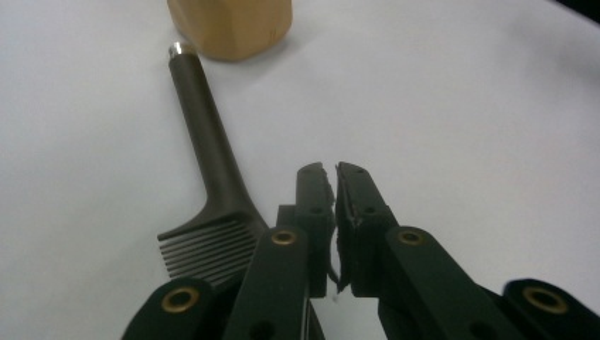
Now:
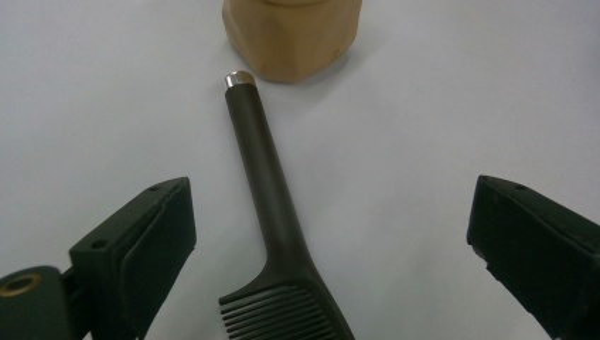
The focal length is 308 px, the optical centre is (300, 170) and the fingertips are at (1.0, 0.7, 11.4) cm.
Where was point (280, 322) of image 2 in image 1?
[219, 254]
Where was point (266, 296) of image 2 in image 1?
[204, 232]
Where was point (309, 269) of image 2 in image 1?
[246, 205]
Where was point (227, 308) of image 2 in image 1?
[165, 243]
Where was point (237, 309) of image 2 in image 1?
[176, 244]
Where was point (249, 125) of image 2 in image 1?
[191, 86]
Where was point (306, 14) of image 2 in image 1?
out of view
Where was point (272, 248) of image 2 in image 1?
[211, 188]
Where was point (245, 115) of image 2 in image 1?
[187, 78]
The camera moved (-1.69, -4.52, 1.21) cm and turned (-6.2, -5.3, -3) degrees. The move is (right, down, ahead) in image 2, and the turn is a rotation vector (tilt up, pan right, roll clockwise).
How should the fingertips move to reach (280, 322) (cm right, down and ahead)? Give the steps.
In image 1: (219, 254)
Lens distortion: small
Without the rotation = (219, 254) rotated by (6.2, 5.3, 3) degrees = (247, 214)
Disparity in y = 214 - 322 = -108 px
Pixels from centre = 214 - 170 = 44 px
Depth = (focal length * move down - pixels from centre * move ahead) / disparity = (308 * (-4.52) - 44 * 1.21) / (-108) = (-1392.16 - 53.24) / (-108) = -1445.4 / (-108) = 13.4 cm
Right of the camera = (x - centre x) * depth / focal length = (280 - 300) * 13.4 / 308 = -0.9 cm
Down from the camera = (y - centre y) * depth / focal length = (322 - 170) * 13.4 / 308 = 6.6 cm
Offset = (right, down, depth) - fingertips = (-0.9, 6.6, 13.4) - (1.0, 0.7, 11.4) = (-1.9, 5.9, 2.0) cm
Between the fingers? no
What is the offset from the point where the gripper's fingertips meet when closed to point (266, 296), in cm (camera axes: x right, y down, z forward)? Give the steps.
In image 1: (204, 232)
Lens distortion: small
Without the rotation = (204, 232) rotated by (6.2, 5.3, 3) degrees = (234, 193)
Disparity in y = 193 - 296 = -103 px
Pixels from centre = 193 - 170 = 23 px
Depth = (focal length * move down - pixels from centre * move ahead) / disparity = (308 * (-4.52) - 23 * 1.21) / (-103) = (-1392.16 - 27.83) / (-103) = -1419.99 / (-103) = 13.8 cm
Right of the camera = (x - centre x) * depth / focal length = (266 - 300) * 13.8 / 308 = -1.5 cm
Down from the camera = (y - centre y) * depth / focal length = (296 - 170) * 13.8 / 308 = 5.6 cm
Offset = (right, down, depth) - fingertips = (-1.5, 5.6, 13.8) - (1.0, 0.7, 11.4) = (-2.5, 4.9, 2.4) cm
Between the fingers? no
